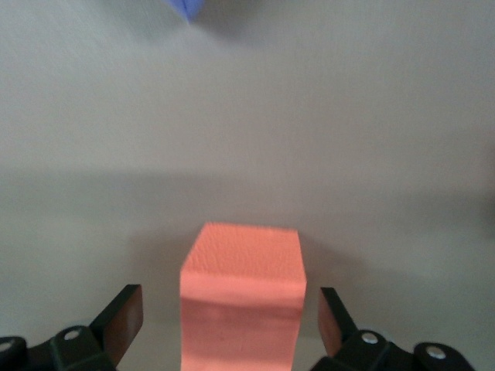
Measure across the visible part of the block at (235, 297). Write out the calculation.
Real size: about 5.8 cm
Edge pixels: (180, 297), (303, 297)
Size in the image = 303 - 180 = 123 px
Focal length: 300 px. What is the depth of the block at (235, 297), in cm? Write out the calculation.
Distance from the camera = focal length * real size / size in the image = 300 * 5.8 / 123 = 14.1 cm
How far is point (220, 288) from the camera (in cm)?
14.0
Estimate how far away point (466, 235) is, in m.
0.193
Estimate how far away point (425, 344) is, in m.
0.101
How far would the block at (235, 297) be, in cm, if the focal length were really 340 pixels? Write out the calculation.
Distance from the camera = focal length * real size / size in the image = 340 * 5.8 / 123 = 16.0 cm
